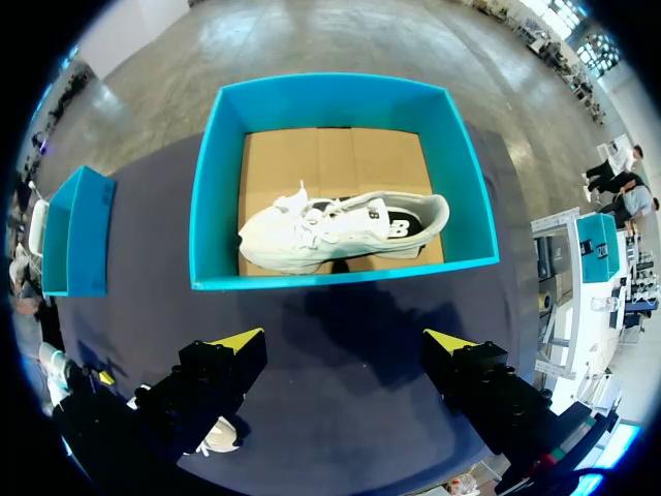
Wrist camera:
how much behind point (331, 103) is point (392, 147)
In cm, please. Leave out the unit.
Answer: 7.6
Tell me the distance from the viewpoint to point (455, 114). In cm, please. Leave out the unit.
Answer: 25.8
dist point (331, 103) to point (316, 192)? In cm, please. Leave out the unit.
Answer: 16.0
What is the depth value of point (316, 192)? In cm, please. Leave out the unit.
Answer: 35.2
